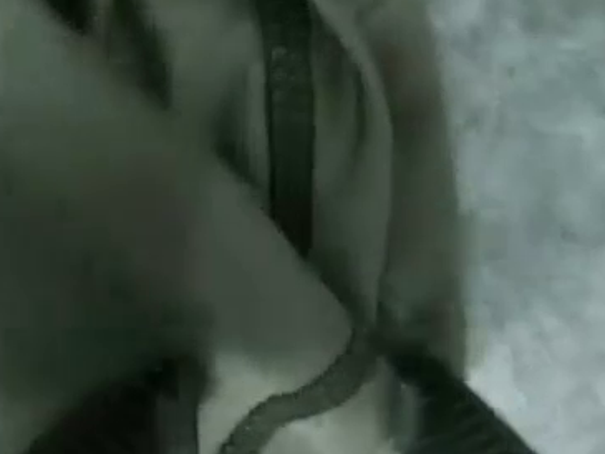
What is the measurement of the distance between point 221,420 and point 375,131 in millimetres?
50

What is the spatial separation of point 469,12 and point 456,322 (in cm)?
4.9

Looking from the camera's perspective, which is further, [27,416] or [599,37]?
[599,37]

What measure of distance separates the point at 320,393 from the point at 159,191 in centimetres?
4.3

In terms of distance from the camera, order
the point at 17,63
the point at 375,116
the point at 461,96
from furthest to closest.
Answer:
1. the point at 461,96
2. the point at 375,116
3. the point at 17,63

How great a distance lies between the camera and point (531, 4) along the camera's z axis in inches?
4.46

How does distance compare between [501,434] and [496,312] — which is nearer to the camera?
[501,434]

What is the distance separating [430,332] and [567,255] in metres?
0.025

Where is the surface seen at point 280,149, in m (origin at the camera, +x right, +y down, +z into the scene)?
(-0.003, -0.010, 0.099)

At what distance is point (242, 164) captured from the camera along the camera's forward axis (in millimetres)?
99

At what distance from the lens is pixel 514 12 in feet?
0.372

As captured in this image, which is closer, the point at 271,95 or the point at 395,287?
the point at 271,95

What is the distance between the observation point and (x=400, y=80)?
108 mm

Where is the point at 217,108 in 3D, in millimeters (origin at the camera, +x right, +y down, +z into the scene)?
(-11, -15, 96)

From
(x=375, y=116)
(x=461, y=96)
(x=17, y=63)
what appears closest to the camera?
(x=17, y=63)

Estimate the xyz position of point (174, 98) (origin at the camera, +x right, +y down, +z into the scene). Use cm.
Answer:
(-1.6, -1.6, 9.4)

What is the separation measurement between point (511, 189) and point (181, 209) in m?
0.056

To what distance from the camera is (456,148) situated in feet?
0.389

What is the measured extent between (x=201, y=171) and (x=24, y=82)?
24 mm

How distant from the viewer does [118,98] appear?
0.082 meters

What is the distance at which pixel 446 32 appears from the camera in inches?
4.47

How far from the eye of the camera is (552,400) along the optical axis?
0.434 ft

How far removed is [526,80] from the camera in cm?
11.6
